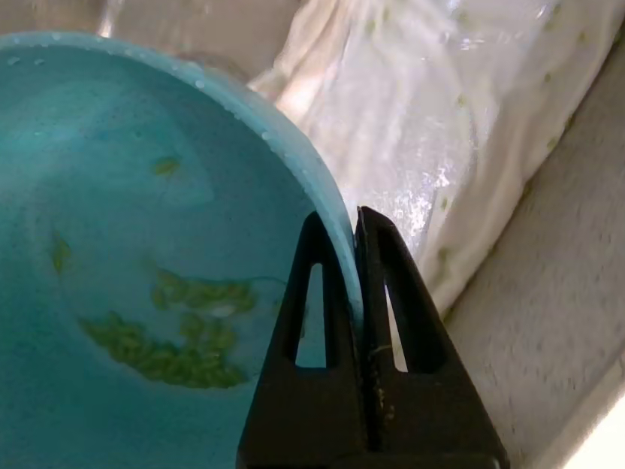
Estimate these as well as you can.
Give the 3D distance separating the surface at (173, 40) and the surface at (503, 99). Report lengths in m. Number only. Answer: 0.291
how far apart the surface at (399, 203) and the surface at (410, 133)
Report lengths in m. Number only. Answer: 0.059
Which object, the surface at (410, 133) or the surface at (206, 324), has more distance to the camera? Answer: surface at (410, 133)
